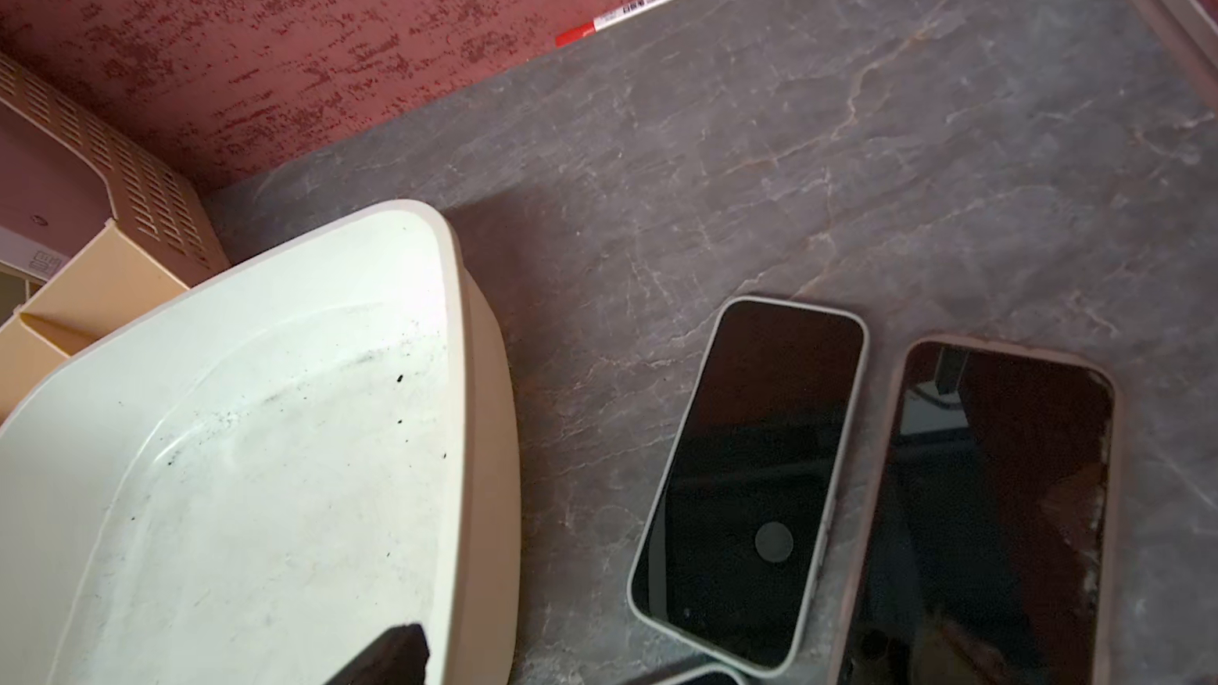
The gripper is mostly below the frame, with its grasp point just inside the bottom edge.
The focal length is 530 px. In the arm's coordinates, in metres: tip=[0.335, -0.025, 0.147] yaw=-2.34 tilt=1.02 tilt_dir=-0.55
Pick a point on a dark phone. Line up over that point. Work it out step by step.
Dark phone: at (987, 518)
Going straight down, the gripper lands at: (782, 676)
Gap right in the image: about 0.084 m
Gap up in the image: about 0.050 m
Image right, in the arm's axes = (cos(yaw), sin(yaw)) = (cos(-2.34), sin(-2.34)) = (-0.696, -0.718)
Image up, in the arm's axes = (-sin(yaw), cos(yaw)) = (0.718, -0.696)
Move = gap right * image right + gap up * image up = 0.084 * (-0.696, -0.718) + 0.050 * (0.718, -0.696) = (-0.023, -0.095) m
Target = tip + move = (0.335, -0.025) + (-0.023, -0.095) = (0.312, -0.120) m
Distance to move = sqrt((-0.023)^2 + (-0.095)^2) = 0.098 m
Lined up before the move (within 0.02 m)? 0.098 >= 0.02, so no
